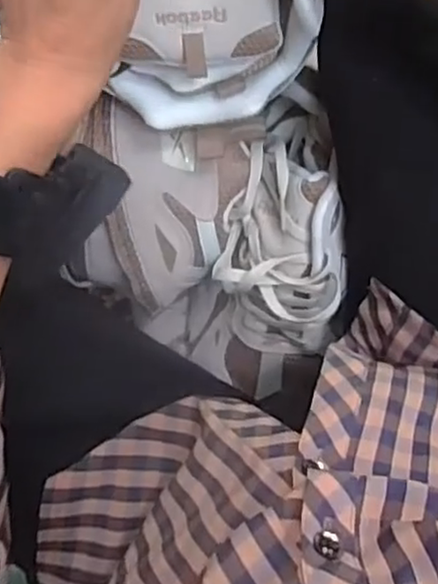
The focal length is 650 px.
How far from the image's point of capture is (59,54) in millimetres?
241

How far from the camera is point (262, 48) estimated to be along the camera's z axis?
13.05 inches

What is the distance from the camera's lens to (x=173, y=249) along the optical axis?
0.420 m

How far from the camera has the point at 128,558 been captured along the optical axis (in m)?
0.394

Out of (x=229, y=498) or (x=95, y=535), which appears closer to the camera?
(x=229, y=498)

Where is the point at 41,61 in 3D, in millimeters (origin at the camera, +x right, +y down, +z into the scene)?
(-69, -90, 242)

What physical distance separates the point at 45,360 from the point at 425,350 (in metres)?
0.262

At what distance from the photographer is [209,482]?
1.230ft

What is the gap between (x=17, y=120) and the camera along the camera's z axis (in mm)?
245

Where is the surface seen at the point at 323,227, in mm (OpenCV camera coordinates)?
(64, -41, 388)

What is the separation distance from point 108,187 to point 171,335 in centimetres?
23.4

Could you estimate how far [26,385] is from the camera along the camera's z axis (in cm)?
48.4

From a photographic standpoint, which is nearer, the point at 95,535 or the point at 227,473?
the point at 227,473

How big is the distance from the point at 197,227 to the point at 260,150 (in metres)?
0.063

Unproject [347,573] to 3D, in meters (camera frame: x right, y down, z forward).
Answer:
(0.050, 0.103, 0.272)

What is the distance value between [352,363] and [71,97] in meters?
0.212

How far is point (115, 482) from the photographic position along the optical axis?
41.5cm

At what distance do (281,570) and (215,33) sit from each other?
0.251m

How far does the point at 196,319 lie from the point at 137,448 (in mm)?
124

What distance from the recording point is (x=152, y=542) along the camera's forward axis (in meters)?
0.383
